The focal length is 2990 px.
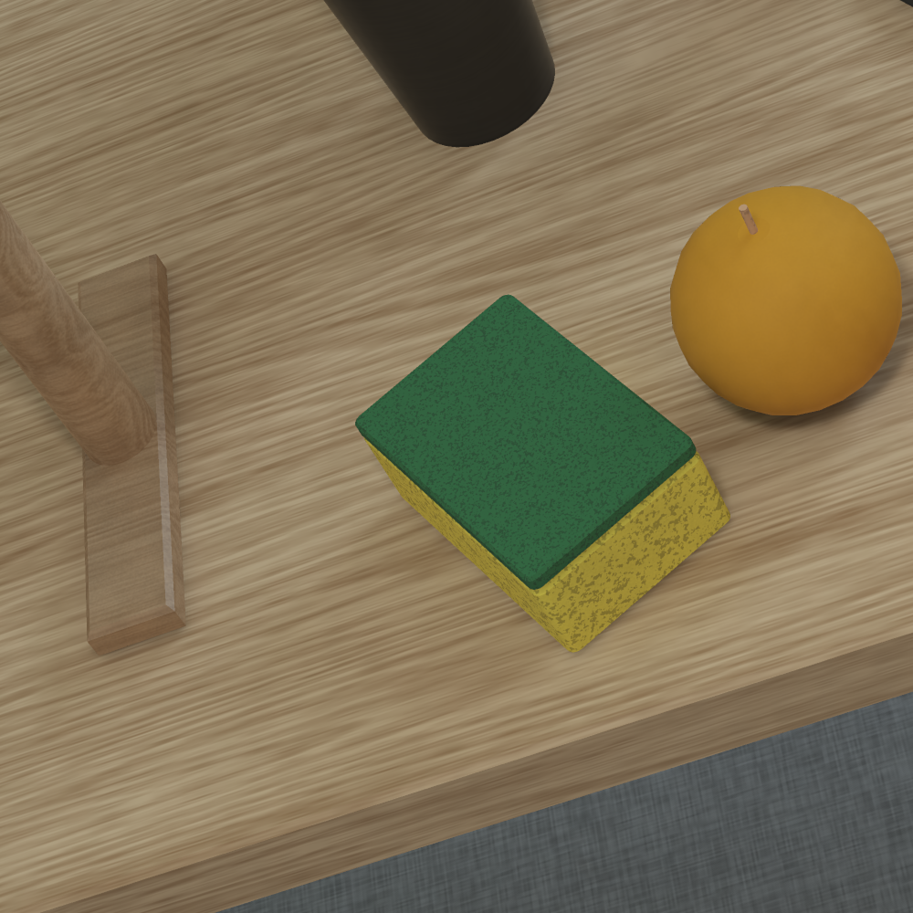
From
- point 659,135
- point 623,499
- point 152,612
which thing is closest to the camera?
point 623,499

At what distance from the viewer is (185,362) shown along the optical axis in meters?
1.002

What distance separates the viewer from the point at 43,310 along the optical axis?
36.07 inches

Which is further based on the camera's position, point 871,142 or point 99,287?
point 99,287

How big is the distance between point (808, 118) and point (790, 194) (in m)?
0.108

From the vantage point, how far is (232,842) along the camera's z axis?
867 mm

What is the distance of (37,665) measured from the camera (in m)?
0.941

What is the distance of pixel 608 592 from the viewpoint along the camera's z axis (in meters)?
0.853

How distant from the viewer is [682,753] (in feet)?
2.803

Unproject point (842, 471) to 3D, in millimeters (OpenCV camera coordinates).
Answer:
(112, 4, 865)

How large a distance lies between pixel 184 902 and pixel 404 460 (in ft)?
0.479

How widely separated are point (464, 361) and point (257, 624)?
0.104 meters

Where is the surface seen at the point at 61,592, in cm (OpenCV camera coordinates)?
(-12.6, 4.4, 95.7)

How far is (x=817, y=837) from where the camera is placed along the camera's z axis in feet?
5.369

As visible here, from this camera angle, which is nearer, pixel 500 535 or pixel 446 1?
pixel 500 535

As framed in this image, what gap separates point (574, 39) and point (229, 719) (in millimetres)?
280

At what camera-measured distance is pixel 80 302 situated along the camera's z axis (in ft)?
3.355
